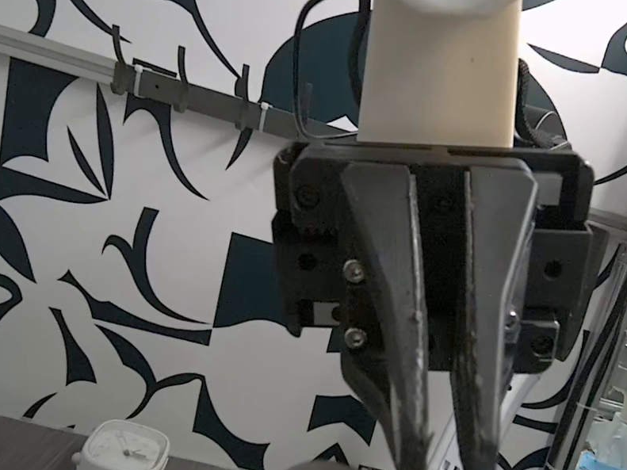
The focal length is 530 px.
Input: Give me the depth of the spot at pixel (139, 406). Answer in cm. A rough figure will do. Digits only.
Output: 83
Input: Q: distance between the spot at pixel (84, 193) and the spot at pixel (97, 274), in cm? A rough figure will do. Digits only.
Output: 10
Input: Report the depth value at the spot at pixel (84, 353). Answer in cm. A rough figure will do. Digits only.
Output: 83
Input: the depth at the spot at pixel (262, 154), in cm? A rough figure will do. Digits only.
Output: 75
Input: If you stretched a string from the spot at pixel (262, 154) straight to the spot at pixel (84, 353), how long would it be, in cm? A rough figure will do. Digits only.
Output: 38
Input: camera to the spot at pixel (365, 356) distance pls
Answer in cm. A rough figure will do. Digits only.
Output: 16
